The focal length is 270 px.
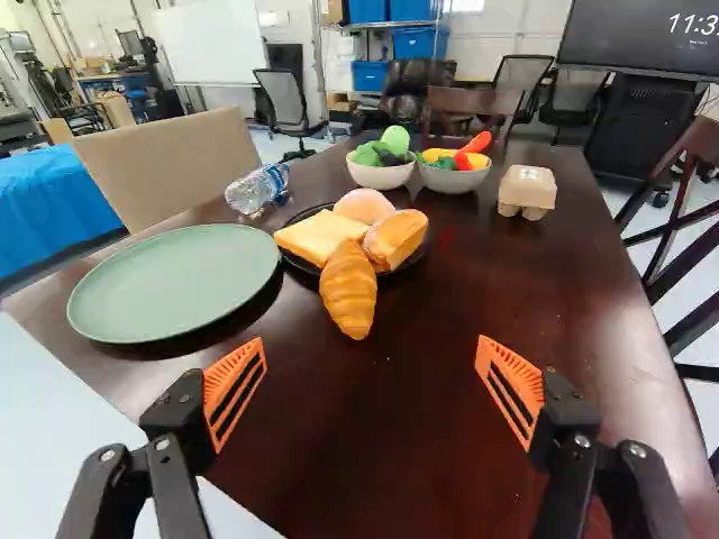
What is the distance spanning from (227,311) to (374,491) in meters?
0.235

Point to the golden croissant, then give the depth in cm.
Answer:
[351,290], 29.5 cm

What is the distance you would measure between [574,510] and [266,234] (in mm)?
456

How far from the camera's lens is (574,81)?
7.984 feet

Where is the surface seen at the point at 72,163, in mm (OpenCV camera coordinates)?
(-1627, -641, 1433)

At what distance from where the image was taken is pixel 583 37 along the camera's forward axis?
7.074ft

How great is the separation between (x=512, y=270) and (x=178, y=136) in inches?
37.55

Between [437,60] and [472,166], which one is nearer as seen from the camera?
[472,166]

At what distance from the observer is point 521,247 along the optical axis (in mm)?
438

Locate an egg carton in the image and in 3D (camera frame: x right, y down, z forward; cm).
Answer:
(526, 191), at (28.6, -16.1, 48.7)

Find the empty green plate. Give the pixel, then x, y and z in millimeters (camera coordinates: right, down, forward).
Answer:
(174, 283), at (-266, 5, 367)

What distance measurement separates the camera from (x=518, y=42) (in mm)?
2855

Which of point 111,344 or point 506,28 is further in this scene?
point 506,28

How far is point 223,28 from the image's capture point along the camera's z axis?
328.3 cm

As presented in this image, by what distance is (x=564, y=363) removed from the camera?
27.1 centimetres

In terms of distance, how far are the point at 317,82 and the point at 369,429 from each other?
440.0 cm

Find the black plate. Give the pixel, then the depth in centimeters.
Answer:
[302,265], 38.1 centimeters

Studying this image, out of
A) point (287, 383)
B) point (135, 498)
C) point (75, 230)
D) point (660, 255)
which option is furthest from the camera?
point (75, 230)

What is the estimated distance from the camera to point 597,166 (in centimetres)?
240.5

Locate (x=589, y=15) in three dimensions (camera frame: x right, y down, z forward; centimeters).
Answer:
(177.8, -214.0, 206.8)

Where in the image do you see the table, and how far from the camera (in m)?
(471,270), 0.393 m

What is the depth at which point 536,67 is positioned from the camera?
92.09 inches

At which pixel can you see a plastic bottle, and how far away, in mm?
[257, 189], 540 mm
